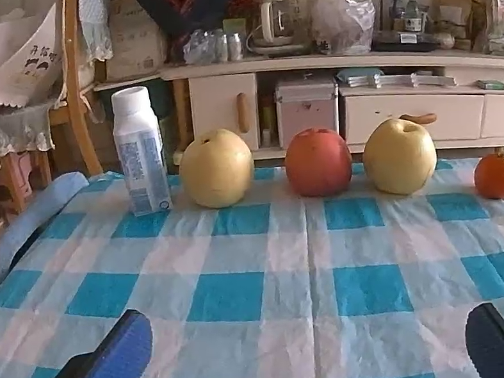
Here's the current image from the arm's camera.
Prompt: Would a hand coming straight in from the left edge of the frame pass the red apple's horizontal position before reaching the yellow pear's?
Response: no

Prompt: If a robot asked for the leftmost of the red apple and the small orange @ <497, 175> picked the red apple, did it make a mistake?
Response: no

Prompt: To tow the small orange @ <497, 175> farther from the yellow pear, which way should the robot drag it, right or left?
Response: right

